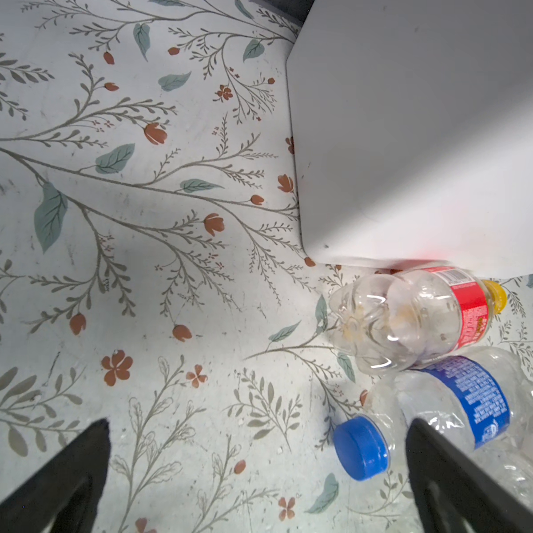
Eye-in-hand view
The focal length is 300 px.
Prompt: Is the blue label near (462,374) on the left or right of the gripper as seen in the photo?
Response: Pretty sure it's right.

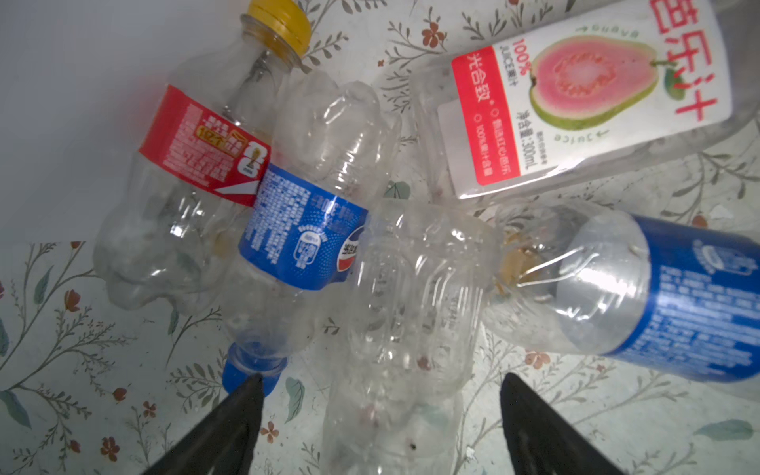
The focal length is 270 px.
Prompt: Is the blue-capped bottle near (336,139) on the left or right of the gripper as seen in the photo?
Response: Pretty sure it's left.

